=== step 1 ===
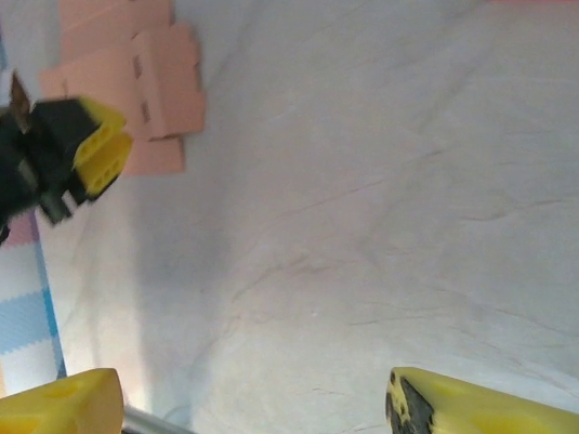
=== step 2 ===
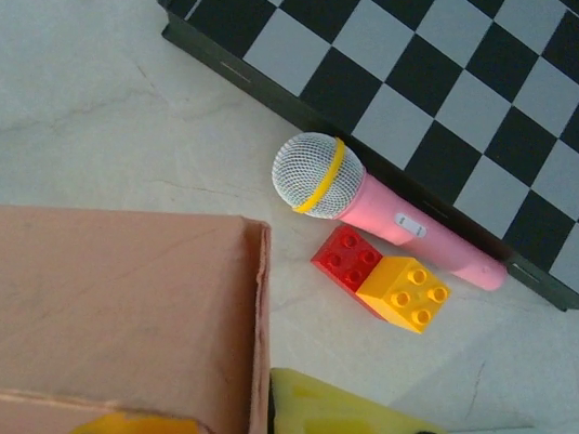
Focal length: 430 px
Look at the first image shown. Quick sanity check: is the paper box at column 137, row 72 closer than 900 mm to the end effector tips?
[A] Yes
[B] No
A

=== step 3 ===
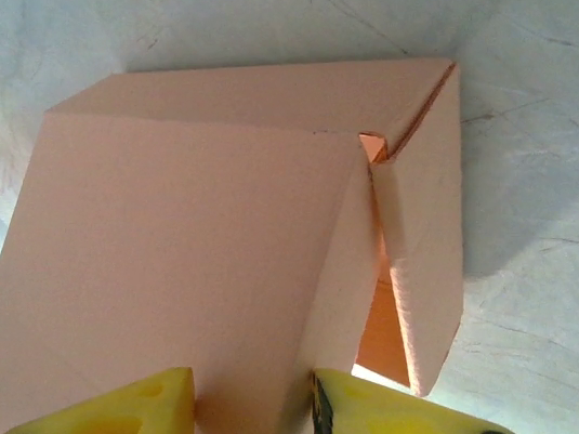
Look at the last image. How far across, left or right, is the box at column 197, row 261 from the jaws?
Left 14 mm

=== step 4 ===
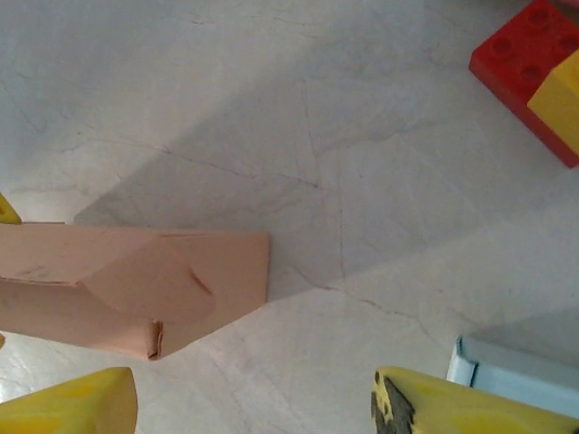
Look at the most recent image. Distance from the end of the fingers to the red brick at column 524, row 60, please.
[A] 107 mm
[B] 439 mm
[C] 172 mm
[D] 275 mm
C

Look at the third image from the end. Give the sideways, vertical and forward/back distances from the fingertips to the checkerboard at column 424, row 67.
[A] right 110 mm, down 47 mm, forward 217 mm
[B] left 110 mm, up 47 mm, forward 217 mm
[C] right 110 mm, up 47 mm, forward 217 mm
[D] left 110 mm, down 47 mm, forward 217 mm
C

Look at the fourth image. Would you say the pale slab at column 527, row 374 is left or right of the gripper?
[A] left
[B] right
B

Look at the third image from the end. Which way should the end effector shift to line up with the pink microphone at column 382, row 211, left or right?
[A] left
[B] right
B

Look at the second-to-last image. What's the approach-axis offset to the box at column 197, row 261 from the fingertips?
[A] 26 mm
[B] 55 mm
A

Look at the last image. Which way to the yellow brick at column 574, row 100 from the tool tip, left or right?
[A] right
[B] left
A

